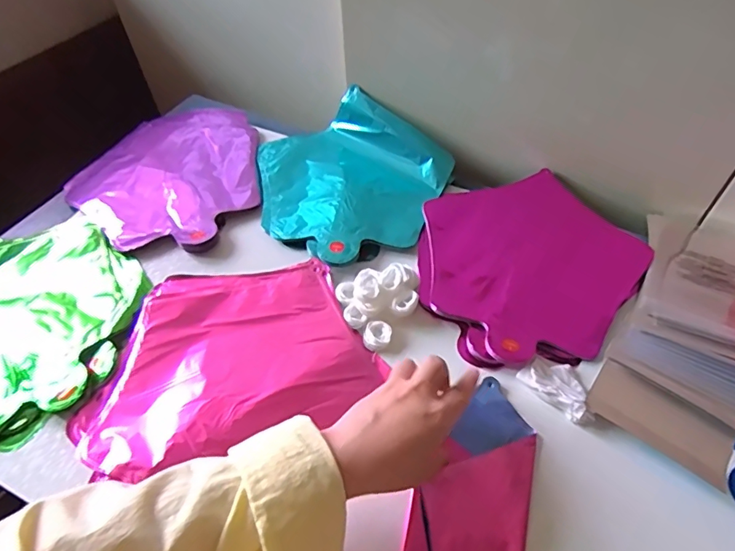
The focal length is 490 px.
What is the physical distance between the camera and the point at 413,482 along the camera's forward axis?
1.113ft

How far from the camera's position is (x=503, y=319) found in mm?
462

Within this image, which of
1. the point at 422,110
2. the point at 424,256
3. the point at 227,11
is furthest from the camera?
the point at 227,11

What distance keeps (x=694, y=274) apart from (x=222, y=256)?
1.645ft

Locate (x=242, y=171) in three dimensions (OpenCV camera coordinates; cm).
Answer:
(-15.7, -13.0, 62.2)

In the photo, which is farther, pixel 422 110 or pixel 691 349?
pixel 422 110

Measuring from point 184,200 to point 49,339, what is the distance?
0.203 meters

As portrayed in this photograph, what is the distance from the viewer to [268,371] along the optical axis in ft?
1.435

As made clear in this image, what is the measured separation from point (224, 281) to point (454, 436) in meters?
0.272

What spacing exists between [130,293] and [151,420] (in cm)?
15.6

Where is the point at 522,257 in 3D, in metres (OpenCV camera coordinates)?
(0.165, -0.019, 0.516)

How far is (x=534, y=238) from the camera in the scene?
53.3 cm

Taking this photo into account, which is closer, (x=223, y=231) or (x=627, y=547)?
(x=627, y=547)

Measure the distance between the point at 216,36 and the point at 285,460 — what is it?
3.741 ft

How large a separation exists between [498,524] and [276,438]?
0.185m

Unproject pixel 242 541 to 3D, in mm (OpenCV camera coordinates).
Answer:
(-71, 151, 282)

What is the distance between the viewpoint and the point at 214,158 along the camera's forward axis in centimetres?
63.5

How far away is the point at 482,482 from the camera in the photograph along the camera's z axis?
38.2cm

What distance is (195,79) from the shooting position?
1.076m

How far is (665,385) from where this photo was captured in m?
0.429

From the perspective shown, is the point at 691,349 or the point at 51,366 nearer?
the point at 691,349

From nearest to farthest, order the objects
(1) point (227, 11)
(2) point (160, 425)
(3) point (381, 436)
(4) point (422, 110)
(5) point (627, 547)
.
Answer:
(3) point (381, 436) < (5) point (627, 547) < (2) point (160, 425) < (4) point (422, 110) < (1) point (227, 11)

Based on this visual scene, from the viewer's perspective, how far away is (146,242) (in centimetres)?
55.3
